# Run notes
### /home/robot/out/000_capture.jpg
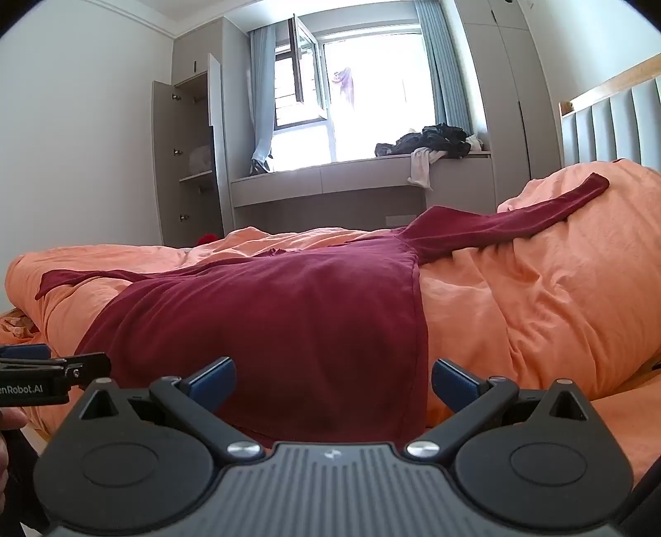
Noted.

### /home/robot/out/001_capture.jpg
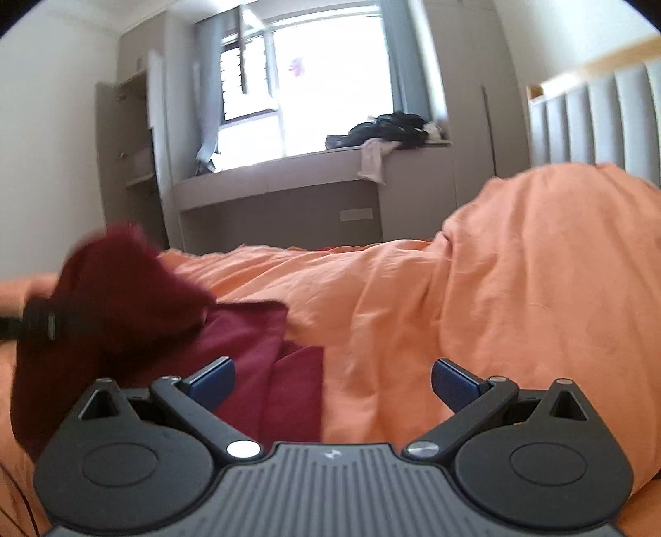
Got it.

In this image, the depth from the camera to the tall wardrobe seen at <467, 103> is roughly 1.5 m.
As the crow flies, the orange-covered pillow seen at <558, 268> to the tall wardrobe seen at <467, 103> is 1.7 m.
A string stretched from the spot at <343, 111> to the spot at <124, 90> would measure 1.9 m.
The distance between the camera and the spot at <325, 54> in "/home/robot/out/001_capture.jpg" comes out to 2.1 m.
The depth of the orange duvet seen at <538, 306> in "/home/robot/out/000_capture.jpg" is 0.3 m.
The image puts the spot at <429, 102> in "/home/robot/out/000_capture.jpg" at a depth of 2.2 m.
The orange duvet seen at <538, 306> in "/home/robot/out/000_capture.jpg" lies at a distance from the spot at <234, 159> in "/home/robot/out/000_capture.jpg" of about 2.3 m.
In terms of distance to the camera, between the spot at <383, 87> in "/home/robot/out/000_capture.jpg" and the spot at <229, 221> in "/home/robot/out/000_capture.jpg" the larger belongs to the spot at <383, 87> in "/home/robot/out/000_capture.jpg".
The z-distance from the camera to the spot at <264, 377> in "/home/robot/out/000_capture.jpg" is 0.2 m.
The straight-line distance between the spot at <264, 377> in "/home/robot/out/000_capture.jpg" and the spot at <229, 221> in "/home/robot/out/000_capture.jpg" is 2.0 m.
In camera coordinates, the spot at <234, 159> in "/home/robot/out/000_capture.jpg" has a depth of 2.1 m.
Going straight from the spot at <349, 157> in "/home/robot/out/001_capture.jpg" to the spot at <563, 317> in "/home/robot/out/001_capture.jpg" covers 1.6 m.
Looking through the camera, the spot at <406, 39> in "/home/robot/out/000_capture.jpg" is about 2.1 m away.
